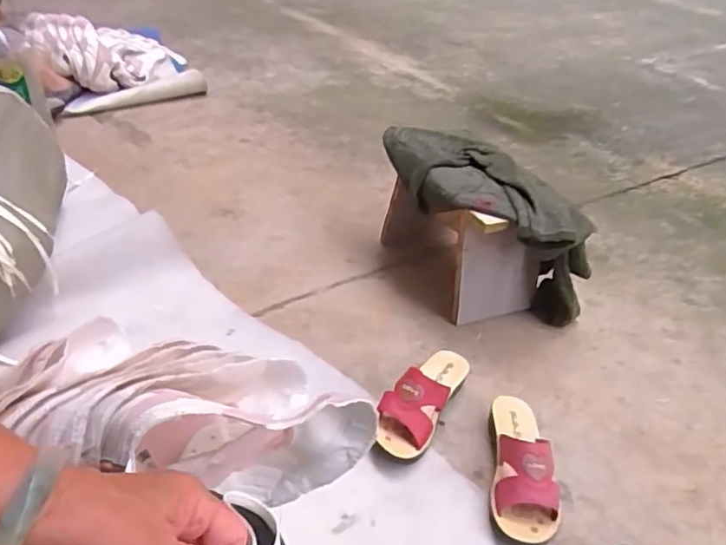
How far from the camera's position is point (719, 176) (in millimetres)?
1643

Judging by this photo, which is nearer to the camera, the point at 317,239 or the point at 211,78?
the point at 317,239

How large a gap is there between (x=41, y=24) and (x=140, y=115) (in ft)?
1.232

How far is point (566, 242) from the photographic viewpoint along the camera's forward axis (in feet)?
3.107

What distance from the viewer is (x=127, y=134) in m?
1.569

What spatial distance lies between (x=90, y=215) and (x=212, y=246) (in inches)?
10.92

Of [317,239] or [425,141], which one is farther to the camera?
[317,239]

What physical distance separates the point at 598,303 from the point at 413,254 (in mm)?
375

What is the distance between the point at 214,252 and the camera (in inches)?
48.47

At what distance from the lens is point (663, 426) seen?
0.916 meters

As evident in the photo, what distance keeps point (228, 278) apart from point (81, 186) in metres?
0.494

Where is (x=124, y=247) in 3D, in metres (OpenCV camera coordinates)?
(-0.475, -0.049, 1.175)

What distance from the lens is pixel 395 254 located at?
1259 millimetres

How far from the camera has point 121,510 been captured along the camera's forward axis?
27.1 centimetres

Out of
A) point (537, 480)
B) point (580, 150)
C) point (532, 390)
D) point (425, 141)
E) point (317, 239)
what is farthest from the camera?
point (580, 150)

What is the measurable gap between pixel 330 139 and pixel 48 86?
0.775m

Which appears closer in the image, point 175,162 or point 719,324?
point 719,324

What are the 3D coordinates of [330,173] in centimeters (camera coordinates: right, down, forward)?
(-8.3, -25.7, 154.6)

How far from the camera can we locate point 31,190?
3.299 feet

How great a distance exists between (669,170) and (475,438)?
3.653ft

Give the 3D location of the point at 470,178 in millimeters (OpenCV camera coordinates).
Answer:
(187, -165, 1055)

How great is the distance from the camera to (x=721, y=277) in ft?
4.190

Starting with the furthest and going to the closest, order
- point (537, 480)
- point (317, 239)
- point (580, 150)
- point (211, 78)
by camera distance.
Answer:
point (211, 78) > point (580, 150) > point (317, 239) > point (537, 480)
